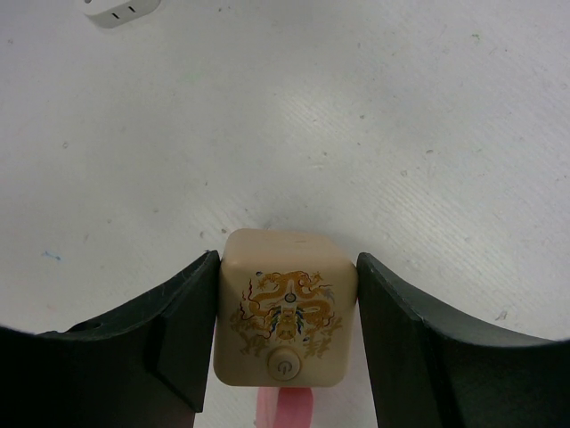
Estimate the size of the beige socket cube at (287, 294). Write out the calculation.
Physical size ≈ 6.6 cm
Edges: (280, 386), (292, 232)
Size in pixels = √((292 − 280)² + (386 − 232)²) = 154 px
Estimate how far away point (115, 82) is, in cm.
24.2
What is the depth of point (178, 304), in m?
0.09
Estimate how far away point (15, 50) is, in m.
0.26
